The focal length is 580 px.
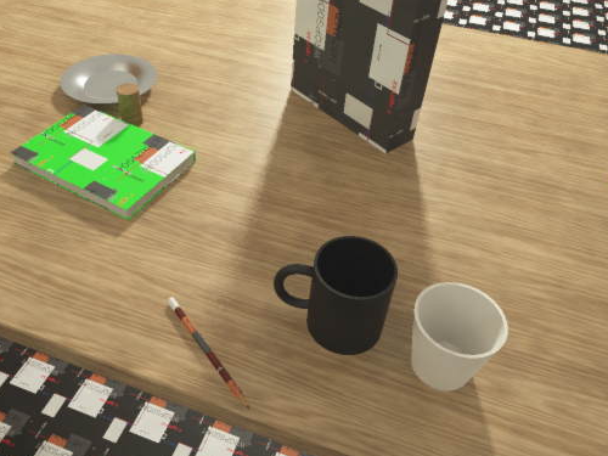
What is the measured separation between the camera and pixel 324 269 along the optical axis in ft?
1.907

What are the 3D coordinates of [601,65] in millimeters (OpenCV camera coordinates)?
(516, -285, 1029)

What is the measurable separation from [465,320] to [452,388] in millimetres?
65

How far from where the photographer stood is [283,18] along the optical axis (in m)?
1.084

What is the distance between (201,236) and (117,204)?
0.108 metres

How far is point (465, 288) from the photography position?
550 mm

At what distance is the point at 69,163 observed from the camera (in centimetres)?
71.9

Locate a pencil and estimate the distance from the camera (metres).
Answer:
(208, 352), 0.556 metres

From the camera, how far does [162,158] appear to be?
739 mm

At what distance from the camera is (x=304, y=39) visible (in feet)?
2.719

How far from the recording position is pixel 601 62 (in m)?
1.035

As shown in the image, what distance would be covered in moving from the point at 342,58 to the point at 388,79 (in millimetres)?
84

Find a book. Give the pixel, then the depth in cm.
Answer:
(105, 159), 72.9 cm

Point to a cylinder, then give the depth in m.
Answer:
[130,103], 0.781 m

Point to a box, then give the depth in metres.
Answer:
[369,18], 0.718 metres

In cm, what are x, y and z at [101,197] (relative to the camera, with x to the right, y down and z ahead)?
(-24.5, -3.7, 67.9)

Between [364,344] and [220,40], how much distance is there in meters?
0.661

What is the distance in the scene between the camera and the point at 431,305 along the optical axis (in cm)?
55.9
